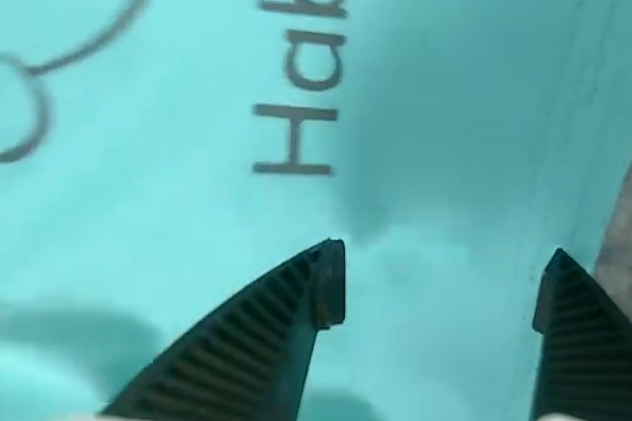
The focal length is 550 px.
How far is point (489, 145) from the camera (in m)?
0.13
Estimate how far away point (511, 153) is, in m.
0.13
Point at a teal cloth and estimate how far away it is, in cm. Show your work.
Position in the image: (508, 30)
Opposite edges: (30, 155), (621, 181)
Size in the image = √((621 - 30)² + (181 - 155)²) = 592 px
Physical size ≈ 13.7 cm
Distance from the camera = focal length · physical size / size in the image = 550 · 13.7 / 592 = 12.7 cm
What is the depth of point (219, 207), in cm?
13.1
